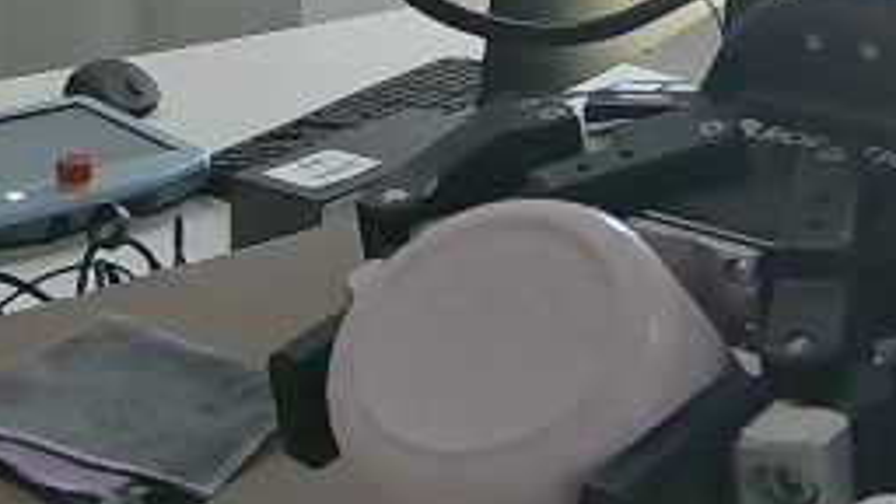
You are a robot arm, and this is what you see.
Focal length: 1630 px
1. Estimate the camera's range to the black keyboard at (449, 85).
155.3 cm.
